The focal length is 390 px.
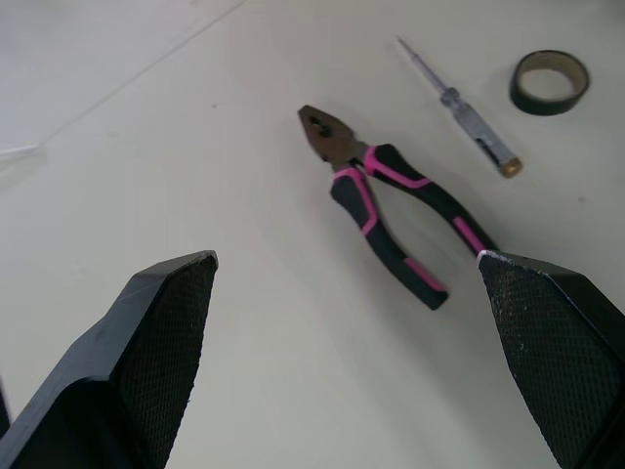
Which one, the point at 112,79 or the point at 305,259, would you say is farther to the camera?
the point at 112,79

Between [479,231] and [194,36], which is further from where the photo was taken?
[194,36]

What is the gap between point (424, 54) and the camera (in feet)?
0.858

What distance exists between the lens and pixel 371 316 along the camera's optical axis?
215mm

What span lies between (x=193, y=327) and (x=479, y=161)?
20.5cm

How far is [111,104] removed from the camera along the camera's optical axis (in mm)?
307

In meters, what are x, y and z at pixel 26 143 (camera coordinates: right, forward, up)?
(-0.235, 0.313, 0.073)

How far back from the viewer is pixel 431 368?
198 millimetres

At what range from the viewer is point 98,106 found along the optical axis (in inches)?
12.16

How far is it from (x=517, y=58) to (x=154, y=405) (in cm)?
28.2

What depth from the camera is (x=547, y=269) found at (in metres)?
0.077

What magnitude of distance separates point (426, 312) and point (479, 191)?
0.258 feet

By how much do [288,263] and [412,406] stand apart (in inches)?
4.09

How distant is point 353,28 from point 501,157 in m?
0.146

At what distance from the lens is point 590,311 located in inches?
2.56

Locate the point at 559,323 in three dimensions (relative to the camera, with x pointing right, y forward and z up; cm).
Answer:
(4.6, 7.0, -1.7)

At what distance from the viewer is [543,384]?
74 millimetres

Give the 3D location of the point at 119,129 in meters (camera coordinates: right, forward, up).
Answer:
(-0.150, 0.297, 0.080)

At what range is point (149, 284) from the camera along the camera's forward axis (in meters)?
0.072

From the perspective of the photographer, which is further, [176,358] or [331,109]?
[331,109]

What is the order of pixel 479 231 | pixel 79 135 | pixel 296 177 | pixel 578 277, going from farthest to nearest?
pixel 79 135 > pixel 296 177 > pixel 479 231 > pixel 578 277

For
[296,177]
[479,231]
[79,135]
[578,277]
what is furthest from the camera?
[79,135]

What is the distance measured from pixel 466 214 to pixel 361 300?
0.075 meters
